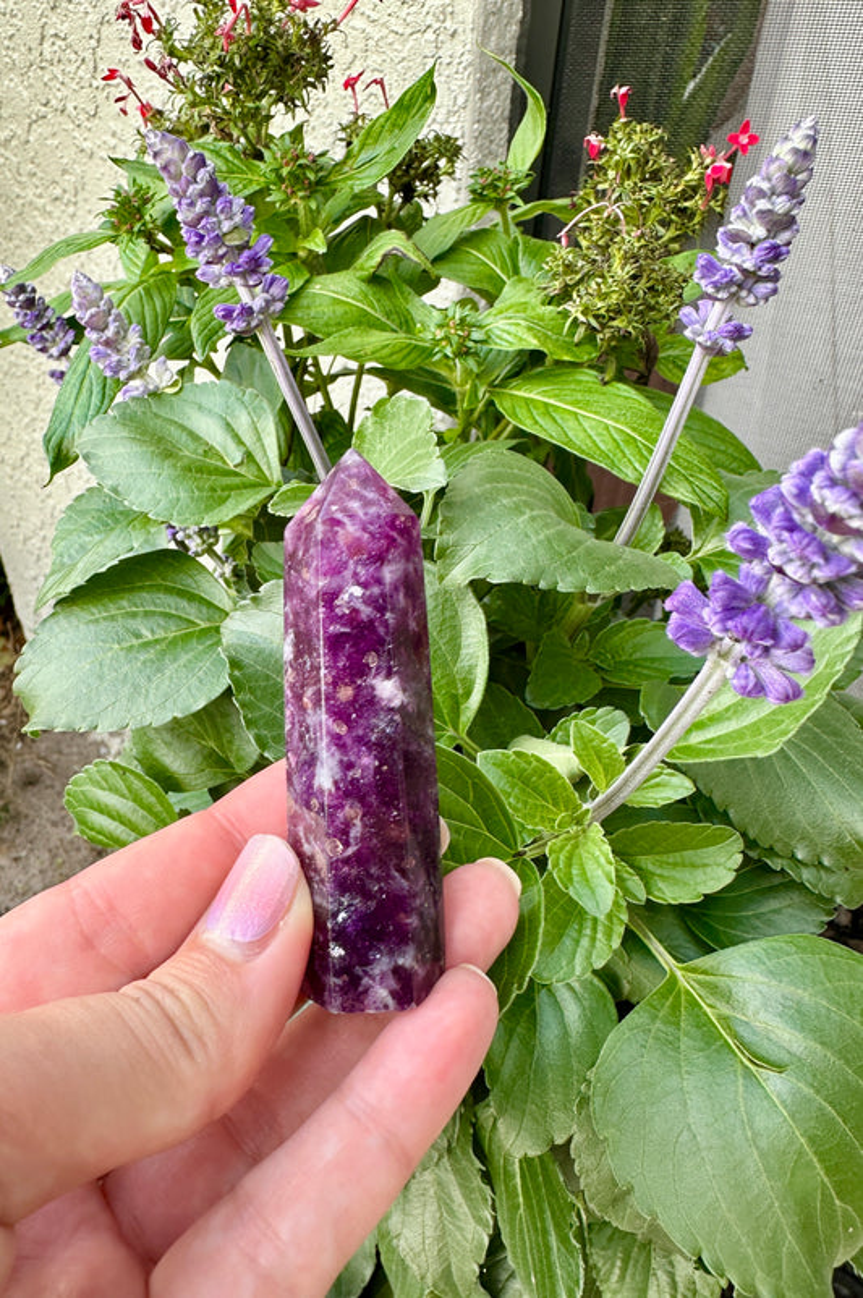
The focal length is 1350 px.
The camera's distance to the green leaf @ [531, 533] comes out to 33 centimeters.
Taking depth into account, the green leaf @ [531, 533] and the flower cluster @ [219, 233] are 11 centimeters apart.
